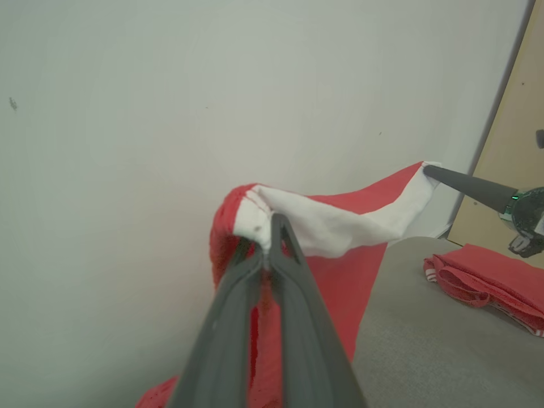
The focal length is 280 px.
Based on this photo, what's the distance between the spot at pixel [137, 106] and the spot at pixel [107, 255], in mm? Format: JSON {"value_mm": 163}
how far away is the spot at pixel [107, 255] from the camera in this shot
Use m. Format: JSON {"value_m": 0.294}
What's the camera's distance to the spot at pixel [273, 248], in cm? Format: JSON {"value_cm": 8.8}
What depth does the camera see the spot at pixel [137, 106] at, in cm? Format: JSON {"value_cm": 27.2}
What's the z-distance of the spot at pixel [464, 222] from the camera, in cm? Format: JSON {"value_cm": 116.6}
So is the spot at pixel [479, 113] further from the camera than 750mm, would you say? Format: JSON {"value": true}
